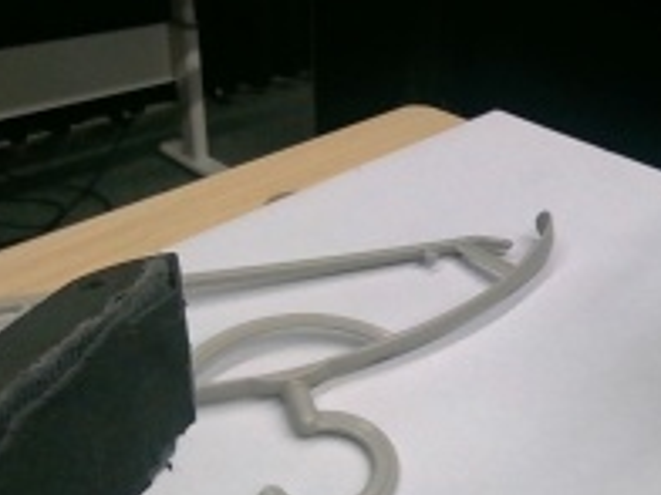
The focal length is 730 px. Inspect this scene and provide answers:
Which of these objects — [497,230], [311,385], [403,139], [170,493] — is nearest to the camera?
[170,493]

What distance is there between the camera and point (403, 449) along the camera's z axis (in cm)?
35.5

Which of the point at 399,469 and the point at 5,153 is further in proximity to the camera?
the point at 5,153

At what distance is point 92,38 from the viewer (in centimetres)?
186.8

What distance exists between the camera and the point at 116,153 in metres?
2.236

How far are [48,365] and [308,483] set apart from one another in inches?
11.33

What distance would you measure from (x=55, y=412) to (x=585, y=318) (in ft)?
1.343

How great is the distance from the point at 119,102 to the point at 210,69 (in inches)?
13.50

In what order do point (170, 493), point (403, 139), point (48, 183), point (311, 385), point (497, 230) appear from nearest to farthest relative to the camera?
point (170, 493) < point (311, 385) < point (497, 230) < point (403, 139) < point (48, 183)

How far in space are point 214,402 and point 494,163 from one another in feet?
1.108

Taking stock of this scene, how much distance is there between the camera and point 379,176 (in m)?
0.590

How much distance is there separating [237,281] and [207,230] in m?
0.074

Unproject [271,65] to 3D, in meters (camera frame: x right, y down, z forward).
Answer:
(-0.201, -0.661, 2.738)

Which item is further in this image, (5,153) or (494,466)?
(5,153)

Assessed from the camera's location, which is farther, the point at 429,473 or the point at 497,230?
the point at 497,230

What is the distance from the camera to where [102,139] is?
2302mm

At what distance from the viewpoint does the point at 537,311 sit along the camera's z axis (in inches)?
17.46

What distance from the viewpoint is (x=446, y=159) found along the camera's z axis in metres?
0.618

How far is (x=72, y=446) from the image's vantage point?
2.84 inches

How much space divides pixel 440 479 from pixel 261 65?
2.508 m

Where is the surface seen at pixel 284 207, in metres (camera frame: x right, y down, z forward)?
(-0.030, -0.030, 0.551)

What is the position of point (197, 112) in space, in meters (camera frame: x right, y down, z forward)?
(-0.339, -0.358, 2.042)

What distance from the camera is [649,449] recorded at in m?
0.347
